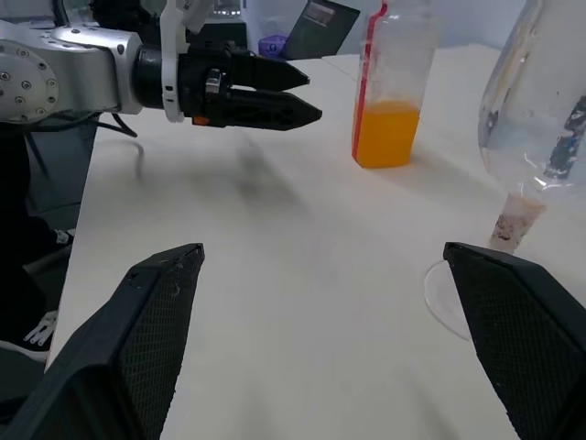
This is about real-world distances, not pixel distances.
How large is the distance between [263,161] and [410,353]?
0.24m

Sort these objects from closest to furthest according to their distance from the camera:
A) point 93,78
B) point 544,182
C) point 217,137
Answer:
point 544,182 < point 93,78 < point 217,137

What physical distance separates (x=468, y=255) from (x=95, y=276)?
24.7 cm

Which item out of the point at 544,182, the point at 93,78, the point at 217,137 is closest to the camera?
the point at 544,182

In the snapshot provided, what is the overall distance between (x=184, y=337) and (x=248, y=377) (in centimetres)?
12.1

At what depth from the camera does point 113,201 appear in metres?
0.32

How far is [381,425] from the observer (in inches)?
6.81

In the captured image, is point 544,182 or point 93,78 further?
point 93,78

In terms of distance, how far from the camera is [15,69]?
0.812 ft

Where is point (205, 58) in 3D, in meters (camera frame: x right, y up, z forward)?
(-0.062, 0.125, 0.276)

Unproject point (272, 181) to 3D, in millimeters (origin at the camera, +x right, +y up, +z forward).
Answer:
(-14, 37, 349)

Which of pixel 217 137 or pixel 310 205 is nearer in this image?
pixel 310 205

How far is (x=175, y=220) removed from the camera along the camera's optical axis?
30.1cm

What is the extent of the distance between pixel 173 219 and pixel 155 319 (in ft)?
0.80

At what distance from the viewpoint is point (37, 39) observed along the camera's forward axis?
0.26m

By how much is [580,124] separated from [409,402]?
14.5 centimetres

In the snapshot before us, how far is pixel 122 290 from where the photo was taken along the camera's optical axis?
2.73 inches

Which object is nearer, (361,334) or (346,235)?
(361,334)

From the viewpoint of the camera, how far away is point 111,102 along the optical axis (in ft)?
0.94

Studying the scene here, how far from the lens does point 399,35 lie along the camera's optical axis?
0.29 meters

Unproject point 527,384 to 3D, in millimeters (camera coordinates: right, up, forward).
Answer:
(46, -32, 68)

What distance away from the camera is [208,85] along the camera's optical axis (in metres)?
0.27

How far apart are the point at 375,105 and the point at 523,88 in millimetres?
196
